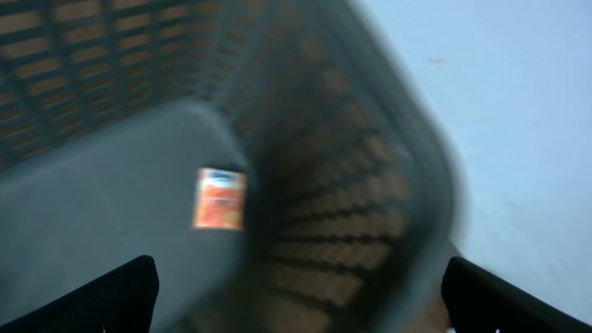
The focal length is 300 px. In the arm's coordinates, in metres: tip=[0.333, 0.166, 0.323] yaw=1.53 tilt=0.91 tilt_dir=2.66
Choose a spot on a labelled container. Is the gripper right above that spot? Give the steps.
Labelled container: at (157, 89)
Where the gripper would land: (171, 271)
Offset right in the image ≈ -0.048 m
Offset up in the image ≈ 0.201 m
Image right, in the arm's axes = (cos(yaw), sin(yaw)) = (cos(1.53), sin(1.53)) = (0.041, 0.999)
Image up, in the arm's axes = (-sin(yaw), cos(yaw)) = (-0.999, 0.041)
Move = offset right * image right + offset up * image up = -0.048 * (0.041, 0.999) + 0.201 * (-0.999, 0.041) = (-0.203, -0.040) m
New position = tip + move = (0.333, 0.166) + (-0.203, -0.040) = (0.130, 0.126) m
Distance to move = sqrt((-0.203)^2 + (-0.040)^2) = 0.207 m
Lined up (within 0.02 m)? 0.207 >= 0.02, so no
